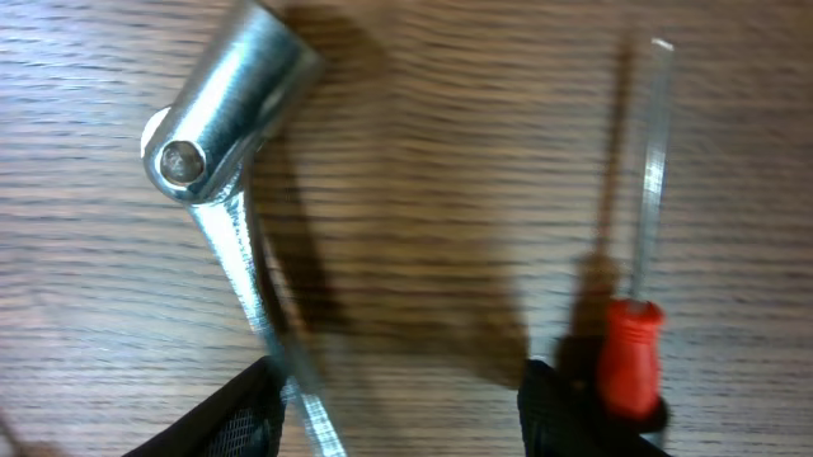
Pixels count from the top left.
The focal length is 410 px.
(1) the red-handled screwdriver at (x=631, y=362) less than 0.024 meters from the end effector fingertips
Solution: No.
